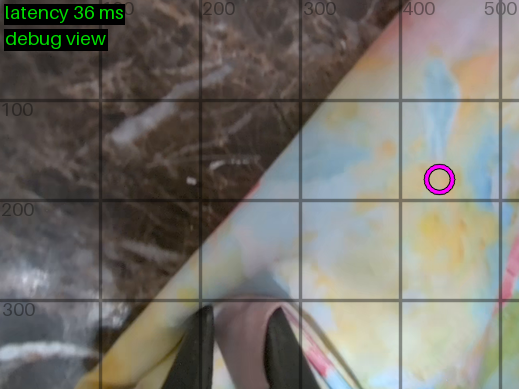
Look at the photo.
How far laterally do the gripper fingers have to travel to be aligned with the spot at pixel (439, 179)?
3 inches right
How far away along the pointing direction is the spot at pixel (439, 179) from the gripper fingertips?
About 1 inch
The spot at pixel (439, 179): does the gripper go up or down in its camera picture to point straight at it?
Up
